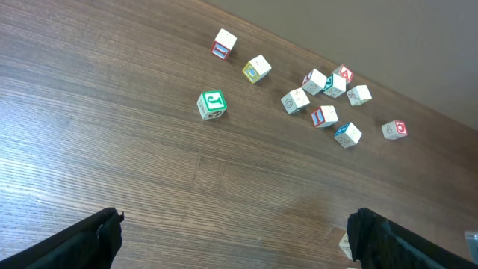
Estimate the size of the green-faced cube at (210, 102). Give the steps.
Actual size ≈ 3.8 cm
Edges: (207, 91), (216, 117)
Apparent size = √((216 − 207)² + (117 − 91)²) = 28 px
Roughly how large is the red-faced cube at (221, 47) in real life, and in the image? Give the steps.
Actual size ≈ 4.1 cm
Edges: (217, 56), (229, 32)
Apparent size = √((229 − 217)² + (56 − 32)²) = 27 px
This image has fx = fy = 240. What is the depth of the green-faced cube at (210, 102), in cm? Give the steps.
Depth = focal length × actual size ÷ apparent size = 240 × 3.8 ÷ 28 = 32.6 cm
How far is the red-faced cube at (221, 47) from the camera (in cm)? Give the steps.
Depth = focal length × actual size ÷ apparent size = 240 × 4.1 ÷ 27 = 36.4 cm
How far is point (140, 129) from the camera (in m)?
0.315
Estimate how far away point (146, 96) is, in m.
0.333
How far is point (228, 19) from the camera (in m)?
0.442
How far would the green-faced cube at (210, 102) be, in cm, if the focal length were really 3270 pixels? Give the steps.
Depth = focal length × actual size ÷ apparent size = 3270 × 3.8 ÷ 28 = 443.8 cm
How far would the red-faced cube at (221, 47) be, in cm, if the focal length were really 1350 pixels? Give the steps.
Depth = focal length × actual size ÷ apparent size = 1350 × 4.1 ÷ 27 = 205.0 cm
